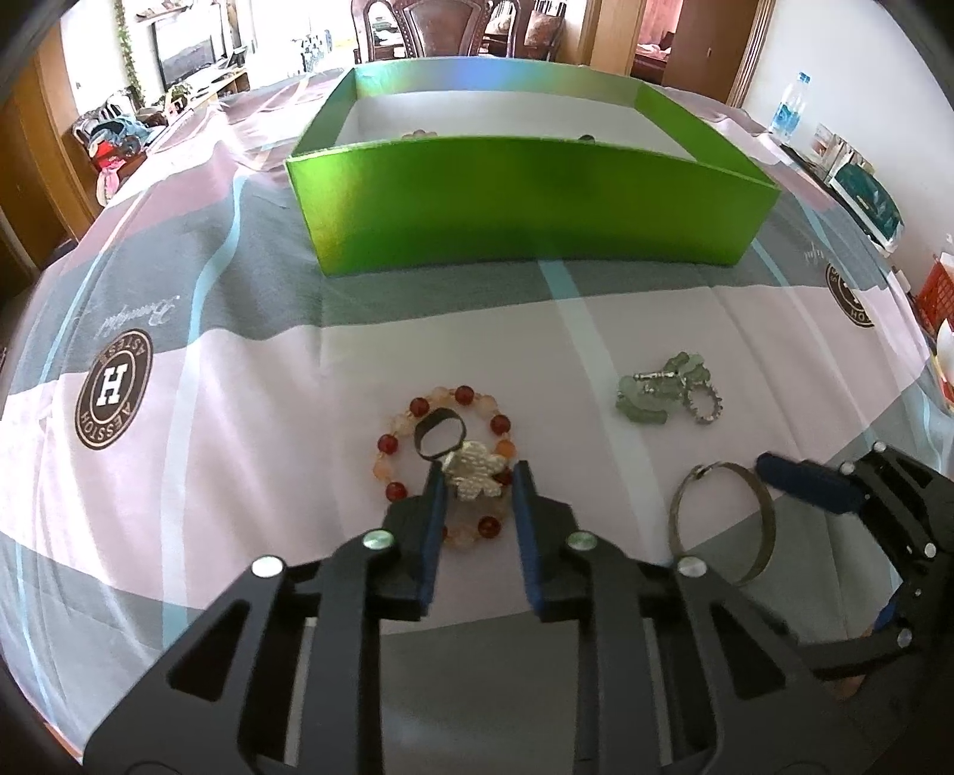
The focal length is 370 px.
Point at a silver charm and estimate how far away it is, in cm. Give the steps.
Pixel: (471, 467)
Edge pixels: (468, 500), (477, 442)
Apparent size = sqrt((477 - 468)**2 + (500 - 442)**2) = 59 px
Physical size ~ 2.0 cm
Distance from the camera = focal length * physical size / apparent size = 370 * 2.0 / 59 = 12.5 cm
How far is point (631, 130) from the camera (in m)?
0.274
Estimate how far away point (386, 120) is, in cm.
25.7
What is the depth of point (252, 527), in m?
0.115
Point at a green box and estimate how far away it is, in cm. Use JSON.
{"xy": [482, 197], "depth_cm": 15.1}
